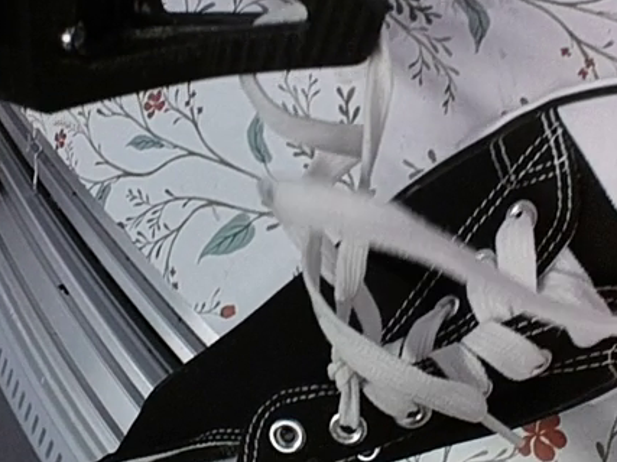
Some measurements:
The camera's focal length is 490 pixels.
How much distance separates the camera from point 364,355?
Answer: 111 millimetres
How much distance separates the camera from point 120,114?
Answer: 266 millimetres
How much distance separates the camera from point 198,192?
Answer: 228 millimetres
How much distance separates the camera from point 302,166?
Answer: 202 millimetres
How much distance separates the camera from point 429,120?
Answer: 177 millimetres
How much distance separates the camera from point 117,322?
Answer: 248 millimetres
